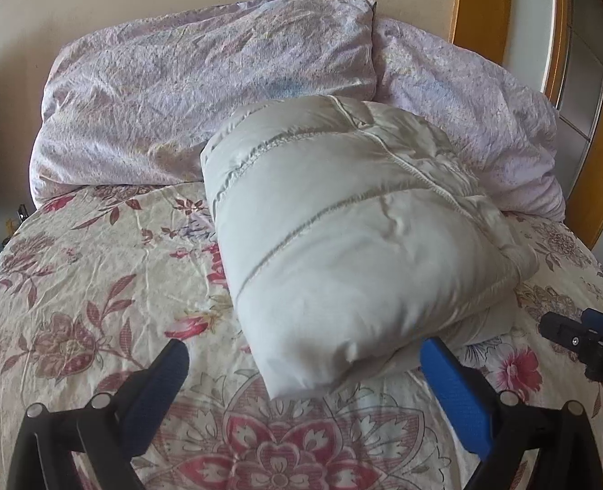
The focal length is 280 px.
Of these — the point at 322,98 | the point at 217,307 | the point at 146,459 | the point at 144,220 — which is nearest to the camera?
the point at 146,459

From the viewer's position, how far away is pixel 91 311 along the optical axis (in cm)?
19.5

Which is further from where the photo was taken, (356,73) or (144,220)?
(356,73)

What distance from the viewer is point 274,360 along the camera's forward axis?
0.14m

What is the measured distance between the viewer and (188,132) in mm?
360

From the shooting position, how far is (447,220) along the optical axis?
0.16 metres

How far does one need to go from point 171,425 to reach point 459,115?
55.5cm

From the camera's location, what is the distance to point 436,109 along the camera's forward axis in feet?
1.31

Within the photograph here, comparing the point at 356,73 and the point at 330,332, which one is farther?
the point at 356,73

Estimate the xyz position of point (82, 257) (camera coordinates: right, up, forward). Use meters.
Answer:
(-0.252, -0.009, 0.247)

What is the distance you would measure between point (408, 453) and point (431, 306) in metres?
0.10

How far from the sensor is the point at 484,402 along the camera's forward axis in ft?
0.20

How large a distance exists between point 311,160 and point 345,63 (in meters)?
0.28

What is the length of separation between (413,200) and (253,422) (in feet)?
0.58

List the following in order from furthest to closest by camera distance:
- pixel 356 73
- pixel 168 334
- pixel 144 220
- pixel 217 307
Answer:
pixel 356 73, pixel 144 220, pixel 217 307, pixel 168 334

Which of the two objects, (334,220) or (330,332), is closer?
(330,332)

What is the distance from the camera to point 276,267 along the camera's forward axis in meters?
0.15

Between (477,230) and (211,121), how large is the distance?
36.6 cm

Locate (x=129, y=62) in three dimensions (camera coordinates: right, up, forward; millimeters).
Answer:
(-280, 304, 318)

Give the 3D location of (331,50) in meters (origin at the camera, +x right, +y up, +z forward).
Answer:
(0.044, 0.301, 0.350)

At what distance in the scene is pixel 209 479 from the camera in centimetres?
11.3

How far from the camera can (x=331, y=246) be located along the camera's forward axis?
0.484 feet

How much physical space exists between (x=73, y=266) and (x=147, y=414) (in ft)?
0.88
